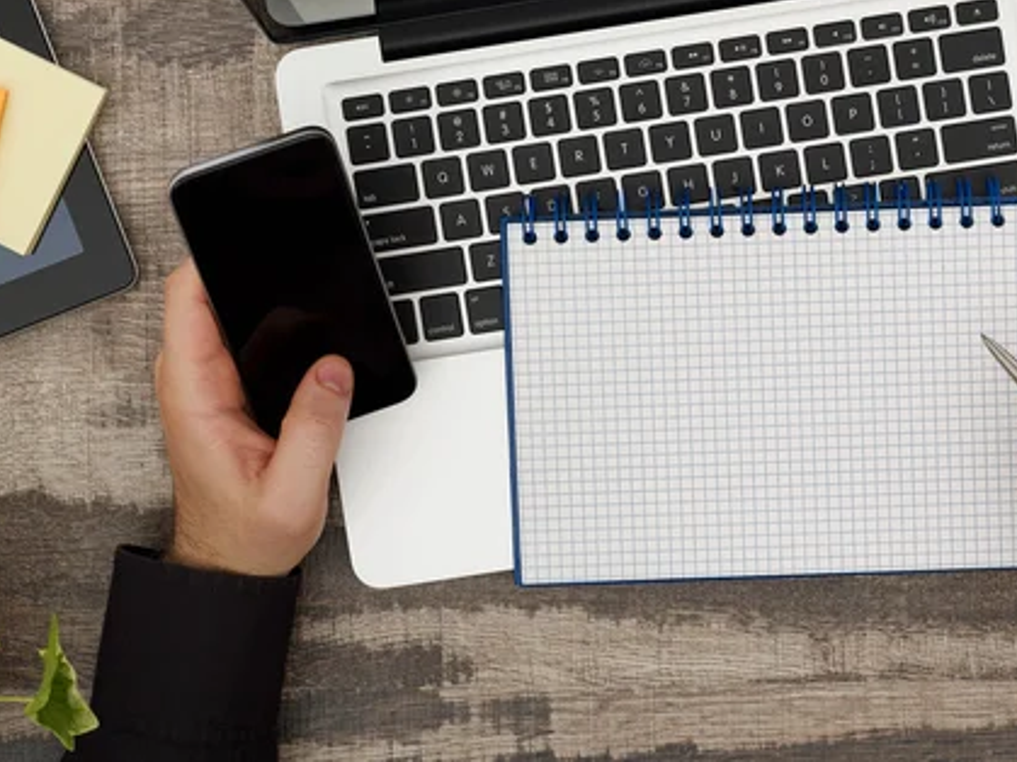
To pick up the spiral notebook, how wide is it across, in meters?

0.200 m.

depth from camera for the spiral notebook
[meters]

0.817 m.

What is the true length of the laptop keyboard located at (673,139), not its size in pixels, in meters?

0.266 m.

